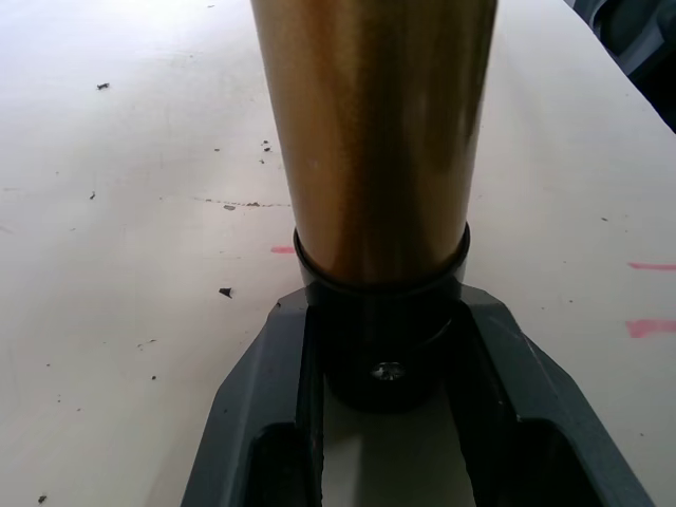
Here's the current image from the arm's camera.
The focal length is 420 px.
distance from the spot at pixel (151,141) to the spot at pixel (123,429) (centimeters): 13.1
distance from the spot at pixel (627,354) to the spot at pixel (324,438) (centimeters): 7.6
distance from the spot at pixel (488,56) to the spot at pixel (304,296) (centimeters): 5.1
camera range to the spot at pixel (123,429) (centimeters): 9.4
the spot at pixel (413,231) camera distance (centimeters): 5.9
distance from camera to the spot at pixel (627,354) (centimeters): 10.1
